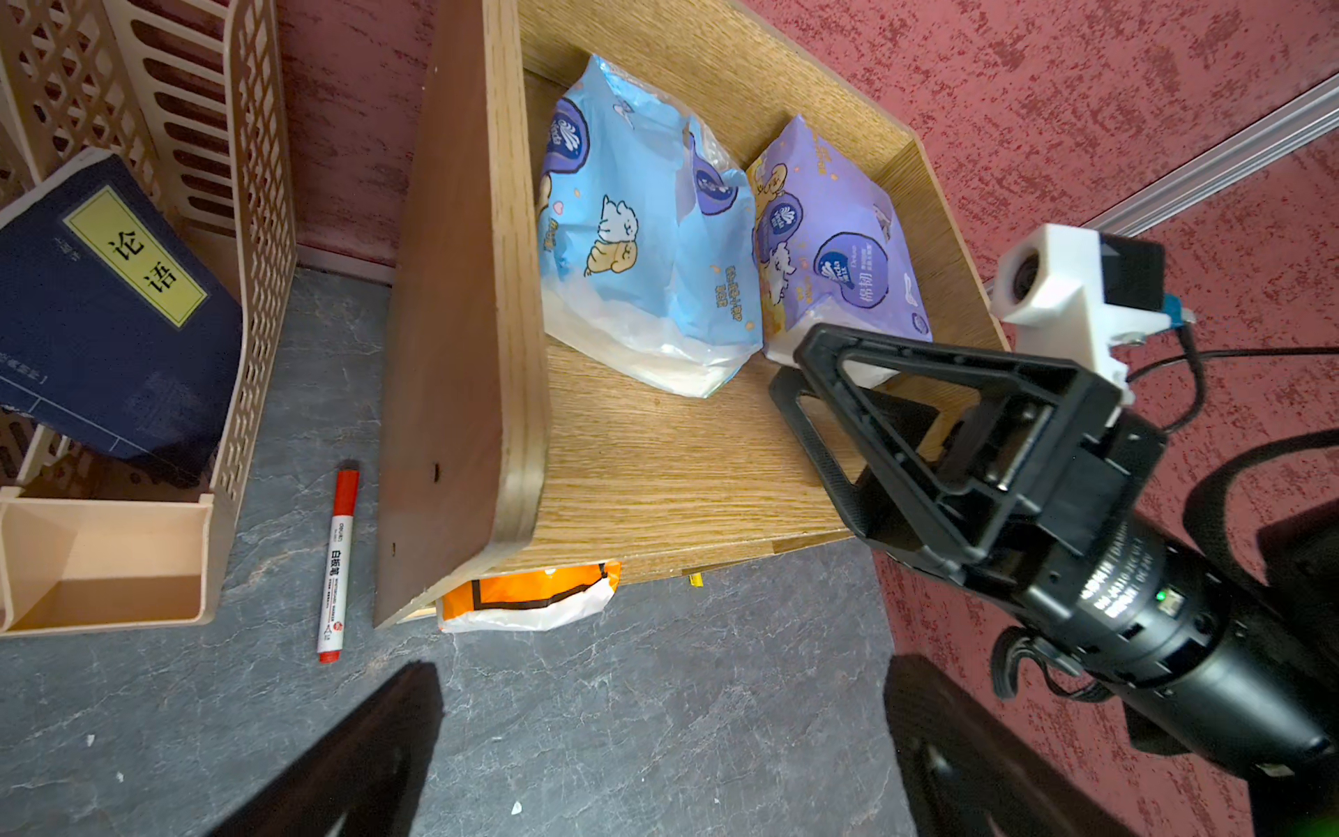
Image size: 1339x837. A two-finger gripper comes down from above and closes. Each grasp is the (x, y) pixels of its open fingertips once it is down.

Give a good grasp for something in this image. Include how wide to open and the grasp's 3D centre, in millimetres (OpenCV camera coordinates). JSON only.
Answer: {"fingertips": [[308, 566], [365, 562]], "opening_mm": 40, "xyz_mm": [-276, 118, 397]}

